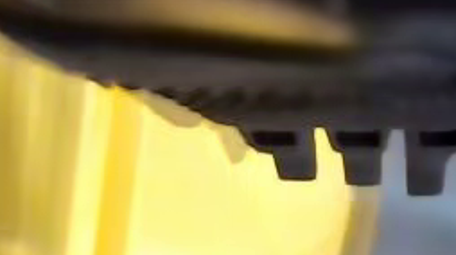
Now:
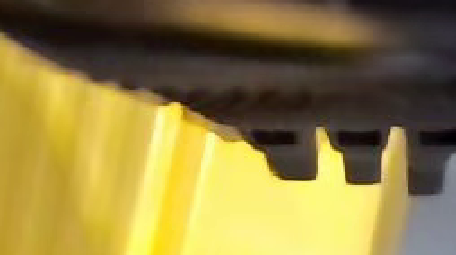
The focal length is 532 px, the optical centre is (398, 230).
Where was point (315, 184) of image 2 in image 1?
hidden
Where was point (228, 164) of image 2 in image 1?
hidden
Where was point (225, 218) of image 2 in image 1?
hidden
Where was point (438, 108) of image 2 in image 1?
on the gripper
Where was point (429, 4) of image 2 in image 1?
on the gripper
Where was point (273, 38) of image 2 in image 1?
on the gripper
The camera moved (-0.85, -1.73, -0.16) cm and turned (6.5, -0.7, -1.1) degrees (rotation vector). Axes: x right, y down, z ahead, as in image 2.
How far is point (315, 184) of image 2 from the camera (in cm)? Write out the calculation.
Same point in image 1: hidden, so can't triangulate
Depth ~ 20.4 cm
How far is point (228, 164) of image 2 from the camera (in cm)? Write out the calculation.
Same point in image 1: hidden, so can't triangulate
Depth ~ 13.1 cm
